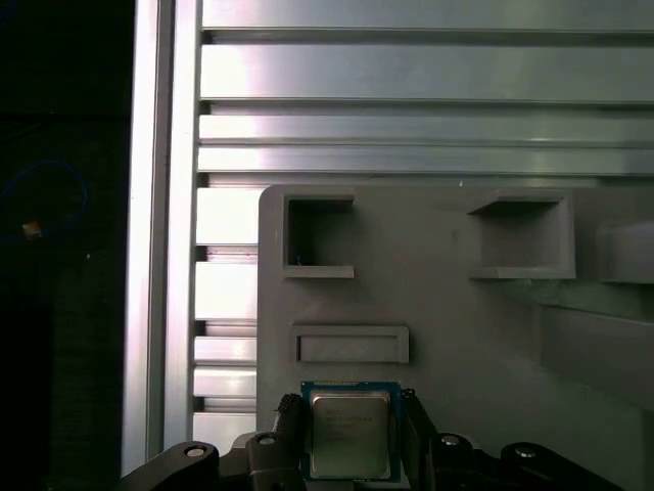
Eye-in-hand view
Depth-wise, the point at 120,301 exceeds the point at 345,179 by 84 cm.
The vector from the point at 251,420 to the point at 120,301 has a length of 99 cm.
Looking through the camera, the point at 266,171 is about 22 cm away.
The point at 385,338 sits 20 cm from the camera.
